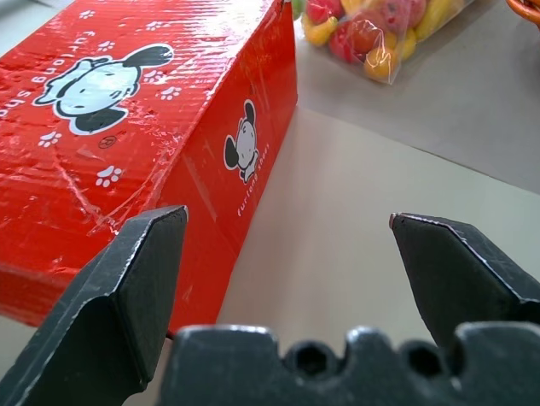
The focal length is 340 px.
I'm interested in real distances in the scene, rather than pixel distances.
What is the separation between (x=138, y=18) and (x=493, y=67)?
276 millimetres

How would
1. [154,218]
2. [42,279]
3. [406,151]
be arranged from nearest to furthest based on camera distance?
[154,218] → [42,279] → [406,151]

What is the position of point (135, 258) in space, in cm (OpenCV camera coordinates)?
(-2.6, 1.1, 6.5)

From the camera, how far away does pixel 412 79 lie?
0.28 m

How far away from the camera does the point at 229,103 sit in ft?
0.53

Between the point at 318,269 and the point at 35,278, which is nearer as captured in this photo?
the point at 35,278

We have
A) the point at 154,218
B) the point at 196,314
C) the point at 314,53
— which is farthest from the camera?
the point at 314,53

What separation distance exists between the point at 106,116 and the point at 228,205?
0.07 meters

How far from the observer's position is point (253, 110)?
0.622ft

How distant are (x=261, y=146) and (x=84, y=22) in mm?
140

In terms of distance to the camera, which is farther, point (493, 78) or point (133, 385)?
point (493, 78)

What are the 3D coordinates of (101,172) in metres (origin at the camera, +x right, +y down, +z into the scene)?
(-0.066, -0.012, 0.131)

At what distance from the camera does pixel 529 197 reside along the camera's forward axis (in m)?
0.20

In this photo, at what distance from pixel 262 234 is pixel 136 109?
0.320ft

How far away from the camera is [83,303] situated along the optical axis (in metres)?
0.06

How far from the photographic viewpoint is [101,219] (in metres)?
0.12

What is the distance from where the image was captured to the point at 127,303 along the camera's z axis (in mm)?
60

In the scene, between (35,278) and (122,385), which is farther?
(35,278)

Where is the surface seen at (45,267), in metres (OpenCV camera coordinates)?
(-0.073, 0.021, 0.109)

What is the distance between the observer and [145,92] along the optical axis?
15.9cm

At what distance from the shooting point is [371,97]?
0.27m

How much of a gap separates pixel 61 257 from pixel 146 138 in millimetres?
56

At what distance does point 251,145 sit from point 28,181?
0.11 meters
